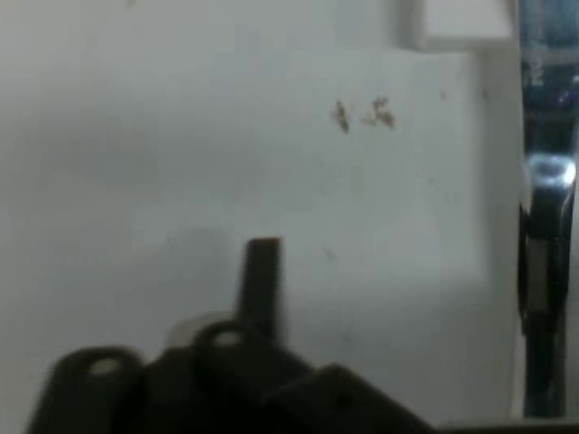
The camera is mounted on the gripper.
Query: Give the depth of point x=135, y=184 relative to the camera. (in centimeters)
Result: 22.9
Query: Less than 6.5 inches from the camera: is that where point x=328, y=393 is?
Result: yes
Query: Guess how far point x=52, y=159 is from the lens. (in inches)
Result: 9.1
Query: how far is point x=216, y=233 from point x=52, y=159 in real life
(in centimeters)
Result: 4.3
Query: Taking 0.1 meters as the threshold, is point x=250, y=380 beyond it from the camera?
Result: yes
